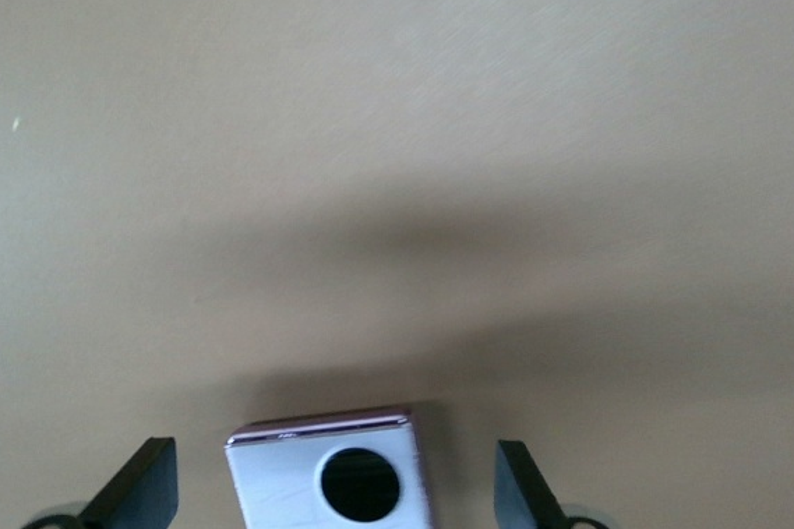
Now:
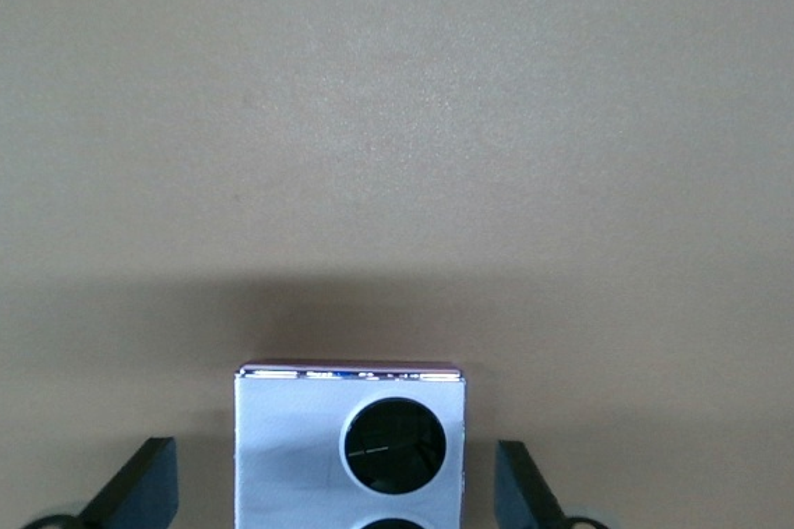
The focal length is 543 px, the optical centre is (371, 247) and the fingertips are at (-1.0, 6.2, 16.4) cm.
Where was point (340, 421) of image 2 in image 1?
[313, 470]
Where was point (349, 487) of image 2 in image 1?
[333, 520]
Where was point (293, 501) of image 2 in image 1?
out of view
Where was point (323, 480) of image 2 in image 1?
[311, 517]
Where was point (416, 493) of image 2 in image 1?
[387, 519]
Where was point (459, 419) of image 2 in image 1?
[409, 459]
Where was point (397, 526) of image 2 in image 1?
out of view
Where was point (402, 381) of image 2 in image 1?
[356, 434]
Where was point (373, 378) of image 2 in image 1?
[332, 435]
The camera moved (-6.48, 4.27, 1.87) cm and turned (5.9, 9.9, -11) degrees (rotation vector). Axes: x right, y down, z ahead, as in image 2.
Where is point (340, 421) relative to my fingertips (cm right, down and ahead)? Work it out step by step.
Match in image 1: (313, 470)
Lens distortion: small
Corrected for the turn = (313, 470) rotated by (-5.9, -9.9, 11) degrees = (158, 523)
Disparity in x = 158 - 340 = -182 px
Pixels from centre = 158 - 371 = -213 px
Depth = (focal length * move right - pixels from centre * move ahead) / disparity = (543 * (-6.48) - (-213) * 1.87) / (-182) = (-3518.64 - (-398.31)) / (-182) = -3120.33 / (-182) = 17.1 cm
Right of the camera = (x - centre x) * depth / focal length = (340 - 371) * 17.1 / 543 = -1.0 cm
Down from the camera = (y - centre y) * depth / focal length = (421 - 247) * 17.1 / 543 = 5.5 cm
Offset = (right, down, depth) - fingertips = (-1.0, 5.5, 17.1) - (-1.0, 6.2, 16.4) = (0.0, -0.7, 0.7) cm
Would closing now pinch that exact spot? maybe
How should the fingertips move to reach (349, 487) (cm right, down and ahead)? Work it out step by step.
Match in image 1: (333, 520)
Lens distortion: small
Corrected for the turn = (333, 520) rotated by (-5.9, -9.9, 11) degrees = (169, 583)
Disparity in x = 169 - 349 = -180 px
Pixels from centre = 169 - 371 = -202 px
Depth = (focal length * move right - pixels from centre * move ahead) / disparity = (543 * (-6.48) - (-202) * 1.87) / (-180) = (-3518.64 - (-377.74)) / (-180) = -3140.9 / (-180) = 17.4 cm
Right of the camera = (x - centre x) * depth / focal length = (349 - 371) * 17.4 / 543 = -0.7 cm
Down from the camera = (y - centre y) * depth / focal length = (487 - 247) * 17.4 / 543 = 7.7 cm
Offset = (right, down, depth) - fingertips = (-0.7, 7.7, 17.4) - (-1.0, 6.2, 16.4) = (0.3, 1.5, 1.0) cm
Would closing now pinch that exact spot? maybe
